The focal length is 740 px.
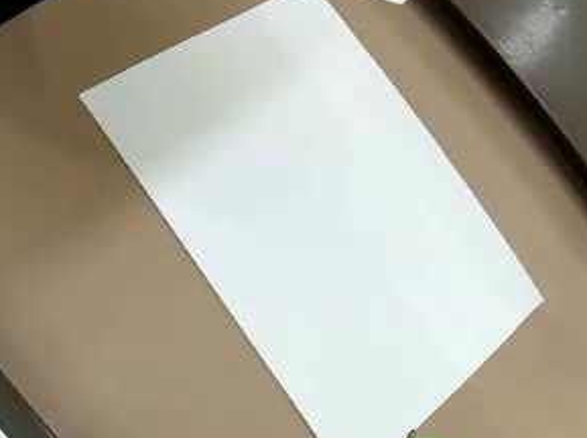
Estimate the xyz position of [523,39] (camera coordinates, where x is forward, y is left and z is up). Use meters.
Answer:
(0.621, -0.207, 0.157)

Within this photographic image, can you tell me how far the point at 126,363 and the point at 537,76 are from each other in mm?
427

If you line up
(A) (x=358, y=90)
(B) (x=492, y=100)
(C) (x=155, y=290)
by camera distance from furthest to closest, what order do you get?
(B) (x=492, y=100) → (A) (x=358, y=90) → (C) (x=155, y=290)

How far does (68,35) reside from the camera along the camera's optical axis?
1.469 ft

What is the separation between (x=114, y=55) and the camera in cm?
45.6

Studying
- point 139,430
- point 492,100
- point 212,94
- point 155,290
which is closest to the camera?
point 139,430

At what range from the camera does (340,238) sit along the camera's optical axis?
0.481 meters

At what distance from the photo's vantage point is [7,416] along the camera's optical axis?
0.348m

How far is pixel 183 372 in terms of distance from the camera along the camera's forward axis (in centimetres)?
41.0

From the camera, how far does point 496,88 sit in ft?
1.932

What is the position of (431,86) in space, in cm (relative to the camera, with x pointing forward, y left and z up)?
(55.8, -10.9, 10.2)

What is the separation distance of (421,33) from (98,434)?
0.391 metres

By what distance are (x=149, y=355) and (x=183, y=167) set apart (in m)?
0.120

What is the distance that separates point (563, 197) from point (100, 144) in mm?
374

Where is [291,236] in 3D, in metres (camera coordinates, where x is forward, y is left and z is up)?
(0.466, 0.001, -0.011)

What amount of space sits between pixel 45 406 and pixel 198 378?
8.9 cm

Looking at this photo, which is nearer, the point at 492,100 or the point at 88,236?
the point at 88,236

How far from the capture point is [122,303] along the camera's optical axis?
408 mm

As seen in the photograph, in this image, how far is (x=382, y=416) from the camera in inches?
17.86

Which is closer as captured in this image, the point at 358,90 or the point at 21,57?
the point at 21,57

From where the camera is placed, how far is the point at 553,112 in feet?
2.000

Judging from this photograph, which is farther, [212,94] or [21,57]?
[212,94]

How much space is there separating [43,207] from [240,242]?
12.1cm
